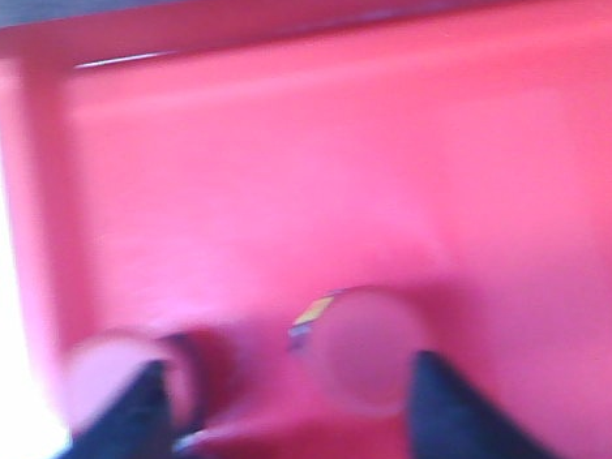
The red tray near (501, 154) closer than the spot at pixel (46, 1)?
no
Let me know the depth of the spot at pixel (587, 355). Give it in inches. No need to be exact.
10 in
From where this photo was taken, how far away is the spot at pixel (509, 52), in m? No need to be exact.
0.29 m
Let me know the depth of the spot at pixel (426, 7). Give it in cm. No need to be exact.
28 cm
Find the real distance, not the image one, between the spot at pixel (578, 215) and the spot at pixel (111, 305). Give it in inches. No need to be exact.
8 in
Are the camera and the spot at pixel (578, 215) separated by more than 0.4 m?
no
